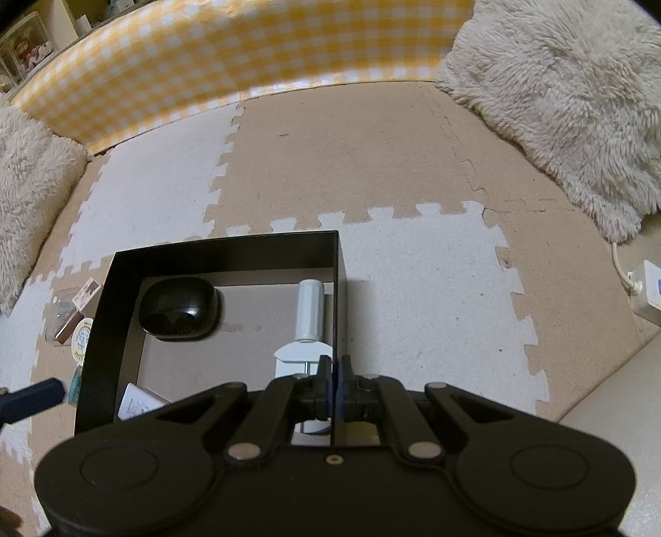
When the tape roll at pixel 81,335 and point 495,85 are compared by distance to the camera, the closer is the tape roll at pixel 81,335.
From where the picture was taken, the white plug adapter at pixel 134,406 is about 20 centimeters away.
Looking through the camera, the fluffy pillow at pixel 566,103 is about 21 centimeters away.
